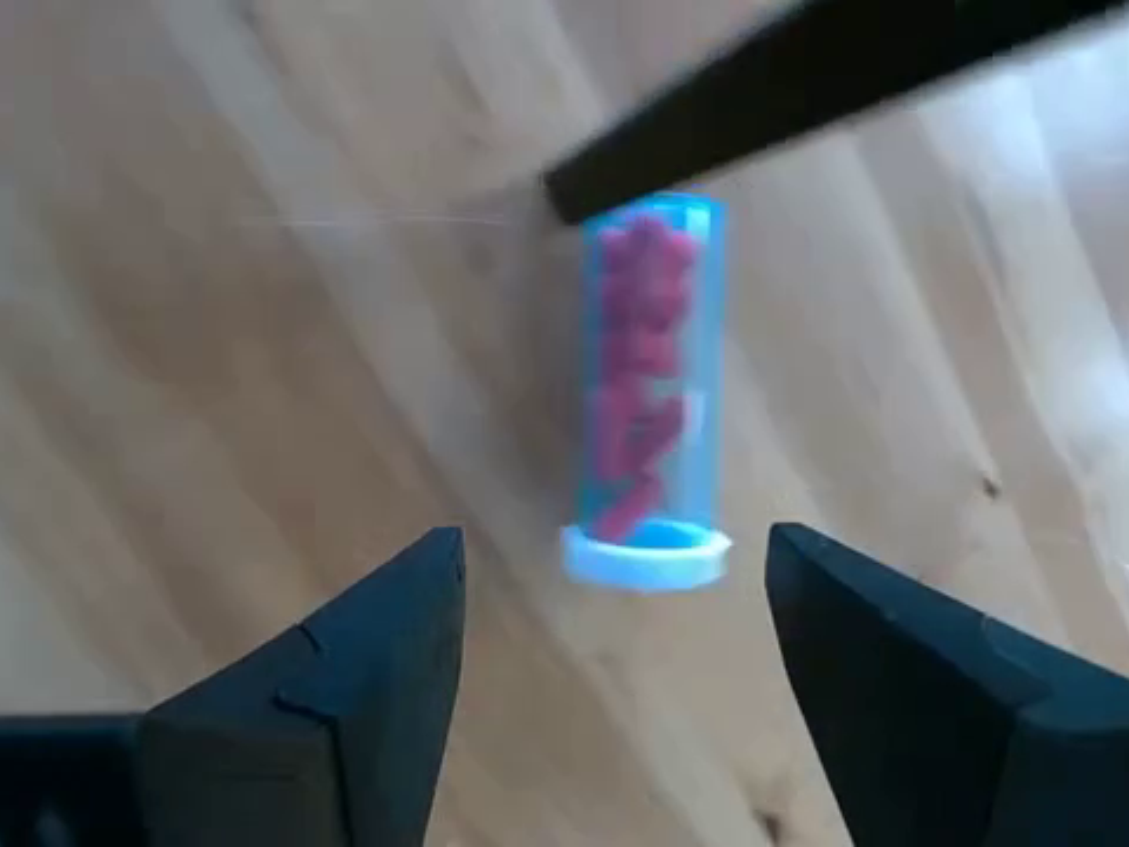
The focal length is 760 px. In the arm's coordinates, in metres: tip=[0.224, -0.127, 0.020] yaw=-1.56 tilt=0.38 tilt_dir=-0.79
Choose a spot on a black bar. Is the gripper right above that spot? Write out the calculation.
Black bar: at (840, 55)
Where the gripper would land: (581, 523)
Gap right in the picture ≈ 0.005 m
Gap up in the picture ≈ 0.055 m
Picture right, in the arm's axes = (cos(yaw), sin(yaw)) = (cos(-1.56), sin(-1.56)) = (0.011, -1.000)
Picture up, in the arm's axes = (-sin(yaw), cos(yaw)) = (1.000, 0.011)
Move = gap right × picture right + gap up × picture up = 0.005 × (0.011, -1.000) + 0.055 × (1.000, 0.011) = (0.055, -0.004) m
Target = tip + move = (0.224, -0.127) + (0.055, -0.004) = (0.279, -0.131) m
Length of the move = √(0.055² + (-0.004)²) = 0.055 m
Lined up (within 0.02 m)? 0.055 ≥ 0.02, so no
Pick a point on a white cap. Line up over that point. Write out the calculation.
White cap: at (673, 563)
Where the gripper would land: (581, 523)
Gap right in the picture ≈ 0.013 m
Gap up in the picture ≈ -0.006 m
Picture right, in the arm's axes = (cos(yaw), sin(yaw)) = (cos(-1.56), sin(-1.56)) = (0.011, -1.000)
Picture up, in the arm's axes = (-sin(yaw), cos(yaw)) = (1.000, 0.011)
Move = gap right × picture right + gap up × picture up = 0.013 × (0.011, -1.000) + (-0.006) × (1.000, 0.011) = (-0.006, -0.013) m
Target = tip + move = (0.224, -0.127) + (-0.006, -0.013) = (0.218, -0.140) m
Length of the move = √((-0.006)² + (-0.013)²) = 0.014 m
Lined up already (within 0.02 m)? 0.014 < 0.02, so yes
